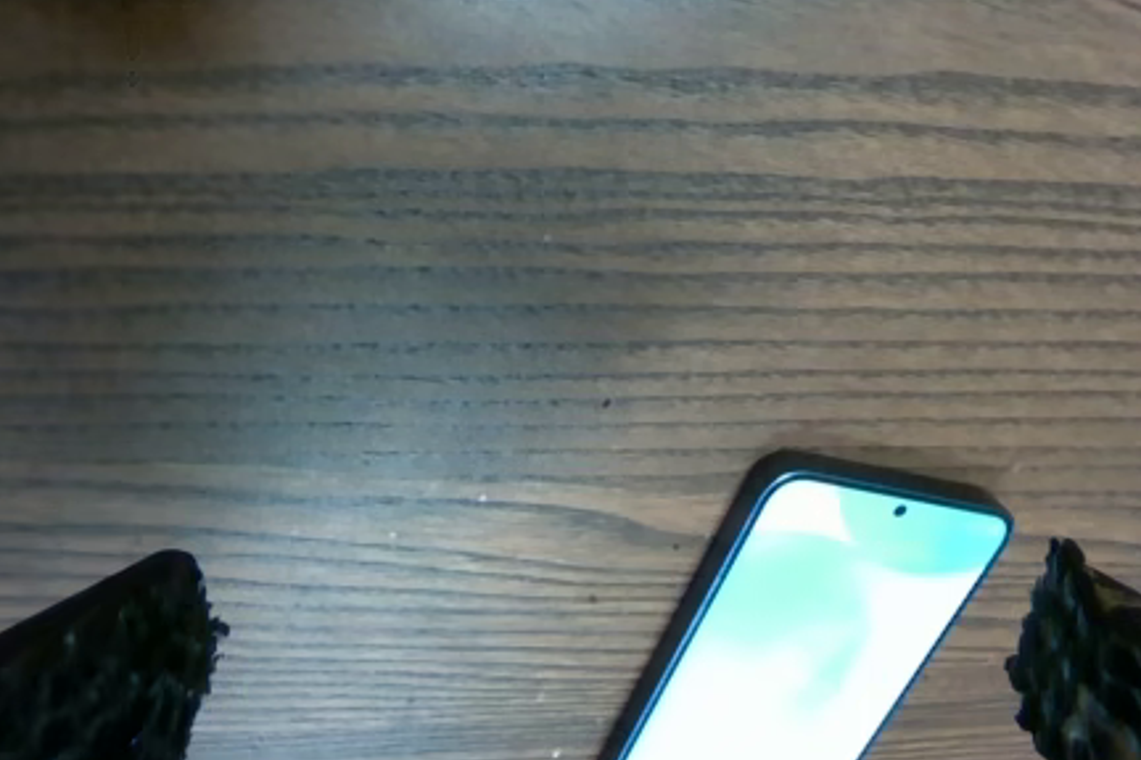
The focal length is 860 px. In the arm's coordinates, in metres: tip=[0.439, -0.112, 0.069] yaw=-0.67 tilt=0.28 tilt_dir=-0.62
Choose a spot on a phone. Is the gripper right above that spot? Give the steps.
Phone: pixel (854, 550)
Spot straight below the gripper: (515, 312)
Error right in the image ~ 0.076 m
Error up in the image ~ -0.069 m
Image right, in the arm's axes = (cos(yaw), sin(yaw)) = (cos(-0.67), sin(-0.67)) = (0.784, -0.621)
Image up, in the arm's axes = (-sin(yaw), cos(yaw)) = (0.621, 0.784)
Move = error right * image right + error up * image up = 0.076 * (0.784, -0.621) + (-0.069) * (0.621, 0.784) = (0.017, -0.101) m
New position = tip + move = (0.439, -0.112) + (0.017, -0.101) = (0.456, -0.213) m
Distance to move = sqrt(0.017**2 + (-0.101)**2) = 0.102 m
Lined up (within 0.02 m)? 0.102 >= 0.02, so no
